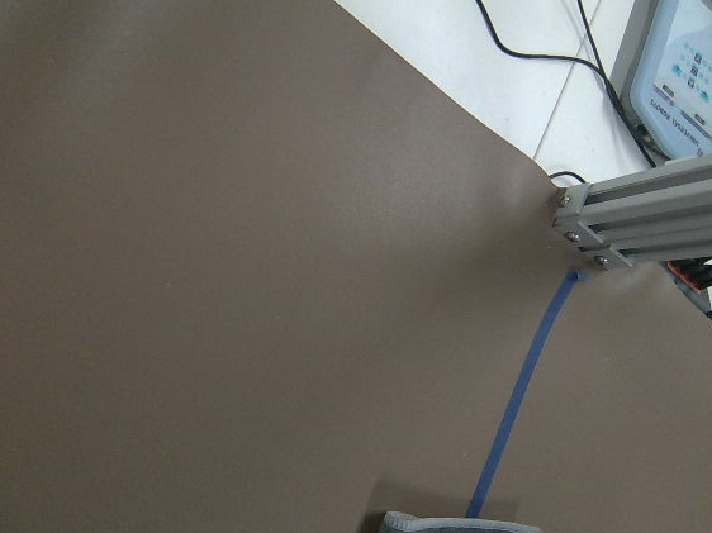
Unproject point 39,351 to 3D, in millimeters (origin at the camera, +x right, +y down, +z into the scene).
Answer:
(-148, 40, 271)

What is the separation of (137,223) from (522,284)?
0.253 metres

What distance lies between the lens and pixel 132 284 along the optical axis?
0.293 meters

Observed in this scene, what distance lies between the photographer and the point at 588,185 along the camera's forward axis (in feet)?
1.329

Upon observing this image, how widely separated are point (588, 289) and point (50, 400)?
0.356 m

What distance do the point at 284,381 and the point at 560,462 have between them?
8.46 inches

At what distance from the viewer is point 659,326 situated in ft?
1.529

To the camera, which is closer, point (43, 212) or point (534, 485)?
point (43, 212)

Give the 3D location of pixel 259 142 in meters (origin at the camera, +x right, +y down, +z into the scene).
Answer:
(-0.054, -0.069, 0.329)

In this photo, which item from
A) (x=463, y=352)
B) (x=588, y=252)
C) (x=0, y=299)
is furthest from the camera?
(x=588, y=252)

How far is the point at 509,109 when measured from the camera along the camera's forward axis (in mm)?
556

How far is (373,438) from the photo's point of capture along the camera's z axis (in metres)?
0.347

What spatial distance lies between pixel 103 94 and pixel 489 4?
39.6cm

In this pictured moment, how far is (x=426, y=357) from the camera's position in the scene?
14.49 inches

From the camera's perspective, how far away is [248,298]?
31.9 cm

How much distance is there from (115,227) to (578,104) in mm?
481

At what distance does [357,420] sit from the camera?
34.3cm

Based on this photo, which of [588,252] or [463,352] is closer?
[463,352]

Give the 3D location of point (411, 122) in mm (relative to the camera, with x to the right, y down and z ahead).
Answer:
(35, -91, 376)

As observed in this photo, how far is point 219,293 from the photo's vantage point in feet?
1.025

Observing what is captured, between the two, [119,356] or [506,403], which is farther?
[506,403]

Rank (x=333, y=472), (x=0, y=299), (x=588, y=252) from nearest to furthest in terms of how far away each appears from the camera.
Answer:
(x=0, y=299), (x=333, y=472), (x=588, y=252)

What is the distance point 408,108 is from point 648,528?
1.183 ft
